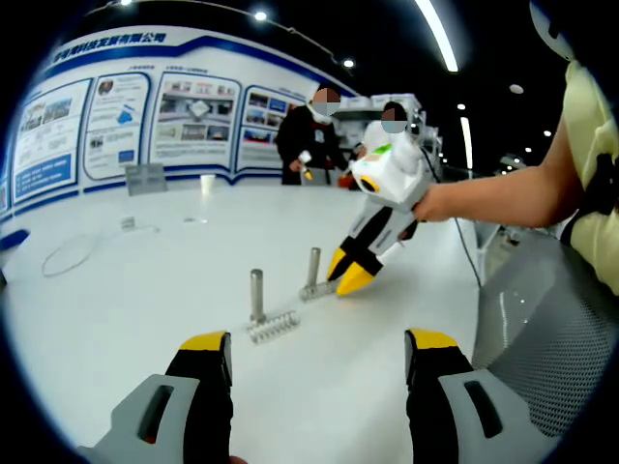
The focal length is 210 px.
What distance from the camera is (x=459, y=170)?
10.693 ft

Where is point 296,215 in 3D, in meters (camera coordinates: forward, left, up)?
(0.623, 0.053, 0.067)

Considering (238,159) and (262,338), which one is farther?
(238,159)

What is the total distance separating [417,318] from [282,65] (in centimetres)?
294.5

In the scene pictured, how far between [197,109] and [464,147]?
15.091 ft

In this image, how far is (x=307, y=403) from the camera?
116 millimetres

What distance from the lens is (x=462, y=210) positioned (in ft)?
0.751

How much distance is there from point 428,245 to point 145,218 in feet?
2.603

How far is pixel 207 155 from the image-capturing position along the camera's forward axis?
1871 mm

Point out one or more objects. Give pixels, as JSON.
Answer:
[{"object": "mesh chair", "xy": [542, 328]}]

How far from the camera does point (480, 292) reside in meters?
0.285

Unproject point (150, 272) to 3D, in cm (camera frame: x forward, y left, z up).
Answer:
(22.8, 24.0, -5.2)

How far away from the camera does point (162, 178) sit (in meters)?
1.439

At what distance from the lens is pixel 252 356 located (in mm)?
152

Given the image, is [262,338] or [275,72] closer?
[262,338]

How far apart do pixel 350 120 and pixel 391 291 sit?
3.171 meters

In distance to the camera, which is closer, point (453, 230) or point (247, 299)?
point (247, 299)

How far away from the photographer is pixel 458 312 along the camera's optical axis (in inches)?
9.08
